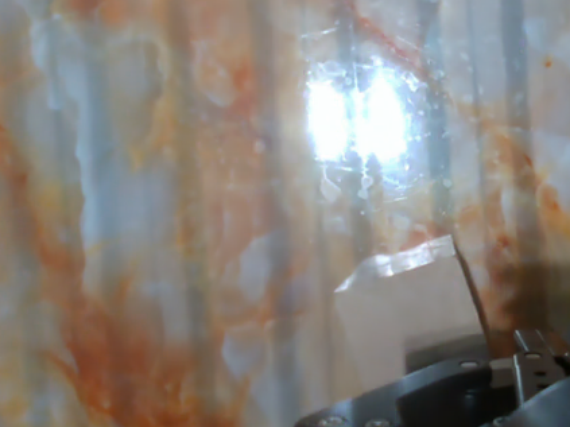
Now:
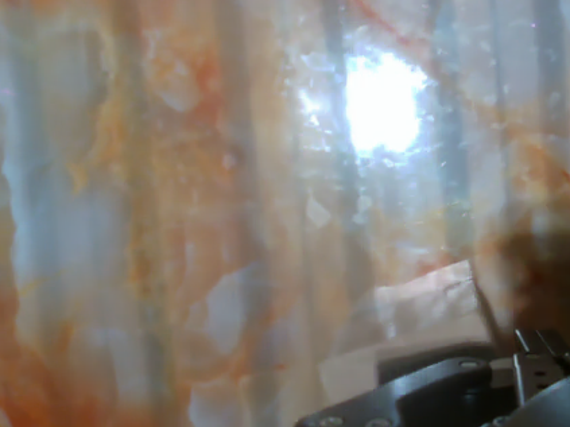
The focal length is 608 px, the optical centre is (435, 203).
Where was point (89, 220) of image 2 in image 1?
[145, 193]
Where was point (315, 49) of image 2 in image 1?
[330, 58]
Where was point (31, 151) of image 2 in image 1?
[99, 138]
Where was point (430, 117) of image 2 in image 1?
[420, 112]
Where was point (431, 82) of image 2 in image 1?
[422, 85]
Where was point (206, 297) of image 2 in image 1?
[239, 255]
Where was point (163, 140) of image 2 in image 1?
[207, 130]
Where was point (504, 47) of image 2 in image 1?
[479, 58]
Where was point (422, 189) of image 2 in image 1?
[414, 169]
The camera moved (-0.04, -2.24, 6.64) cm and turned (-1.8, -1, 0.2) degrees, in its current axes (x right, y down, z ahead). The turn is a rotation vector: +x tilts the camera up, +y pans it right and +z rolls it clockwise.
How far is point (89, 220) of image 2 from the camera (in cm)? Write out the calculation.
In image 1: (145, 193)
Lens distortion: small
With the camera's turn undone = (145, 193) rotated by (1.8, 1, -0.2) degrees = (158, 175)
Shift in x = 158 - 89 = 69 px
Pixels from centre = 158 - 435 = -277 px
Depth = (focal length * move right - pixels from centre * move ahead) / shift = (608 * (-0.04) - (-277) * 6.64) / 69 = (-24.32 - (-1839.28)) / 69 = 1814.96 / 69 = 26.3 cm
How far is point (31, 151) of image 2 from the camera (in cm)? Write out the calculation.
In image 1: (99, 138)
Lens distortion: small
With the camera's turn undone = (99, 138) rotated by (1.8, 1, -0.2) degrees = (111, 120)
Shift in x = 111 - 31 = 80 px
Pixels from centre = 111 - 435 = -324 px
Depth = (focal length * move right - pixels from centre * move ahead) / shift = (608 * (-0.04) - (-324) * 6.64) / 80 = (-24.32 - (-2151.36)) / 80 = 2127.04 / 80 = 26.6 cm
